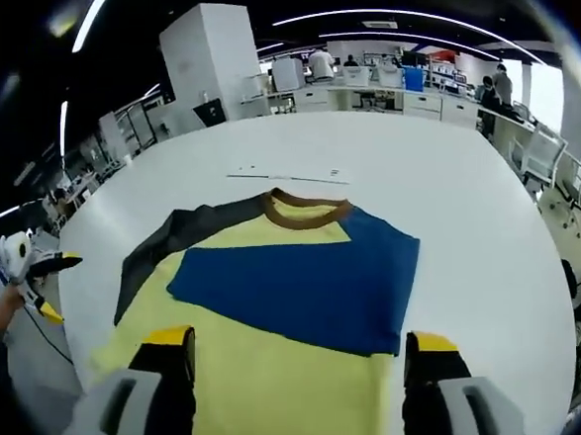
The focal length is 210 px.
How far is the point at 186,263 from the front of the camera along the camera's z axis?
28.0 cm

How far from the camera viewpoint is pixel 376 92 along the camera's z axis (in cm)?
340.7

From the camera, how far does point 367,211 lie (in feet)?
0.978

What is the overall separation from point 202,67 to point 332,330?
3050mm

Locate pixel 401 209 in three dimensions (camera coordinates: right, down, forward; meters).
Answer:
(0.169, -0.015, 0.287)

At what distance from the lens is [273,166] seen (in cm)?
47.7

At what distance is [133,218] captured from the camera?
18.18 inches

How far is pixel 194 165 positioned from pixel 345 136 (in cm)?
49.0

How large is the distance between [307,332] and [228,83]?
2.912m

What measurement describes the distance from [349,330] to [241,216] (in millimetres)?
248

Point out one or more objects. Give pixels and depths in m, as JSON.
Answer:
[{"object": "blue sleeve", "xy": [302, 284], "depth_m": 0.220}]

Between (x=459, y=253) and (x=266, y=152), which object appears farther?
(x=266, y=152)

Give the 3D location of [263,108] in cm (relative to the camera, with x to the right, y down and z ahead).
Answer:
(-40.6, -164.5, 280.4)

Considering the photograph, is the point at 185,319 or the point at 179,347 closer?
the point at 179,347

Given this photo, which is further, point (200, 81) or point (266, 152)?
point (200, 81)

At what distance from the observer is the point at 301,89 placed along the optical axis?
1929mm

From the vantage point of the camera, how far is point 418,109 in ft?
4.977

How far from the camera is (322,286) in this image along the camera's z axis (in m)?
0.212
